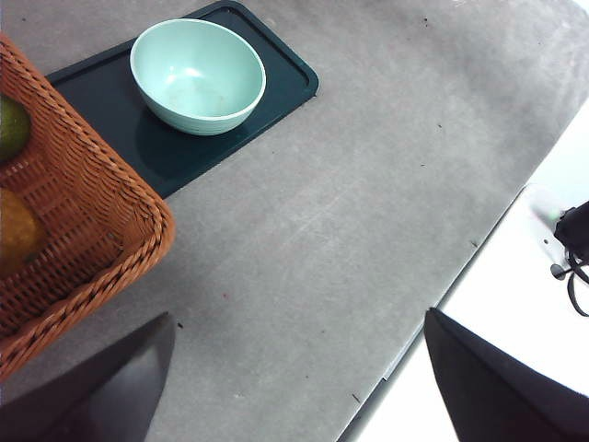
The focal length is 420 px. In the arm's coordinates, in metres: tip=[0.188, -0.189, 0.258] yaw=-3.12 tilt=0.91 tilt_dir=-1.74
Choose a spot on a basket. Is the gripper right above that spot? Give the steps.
Basket: pixel (84, 212)
Where the gripper would land: (232, 413)
Offset right in the picture ≈ -0.136 m
Offset up in the picture ≈ 0.149 m
Picture right, in the arm's axes = (cos(yaw), sin(yaw)) = (cos(-3.12), sin(-3.12)) = (-1.000, -0.022)
Picture up, in the arm's axes = (-sin(yaw), cos(yaw)) = (0.022, -1.000)
Move = offset right × picture right + offset up × picture up = -0.136 × (-1.000, -0.022) + 0.149 × (0.022, -1.000) = (0.139, -0.146) m
Goal = tip + move = (0.188, -0.189) + (0.139, -0.146) = (0.327, -0.335) m
Length of the move = √(0.139² + (-0.146)²) = 0.202 m
Lined up (within 0.02 m)? 0.202 ≥ 0.02, so no
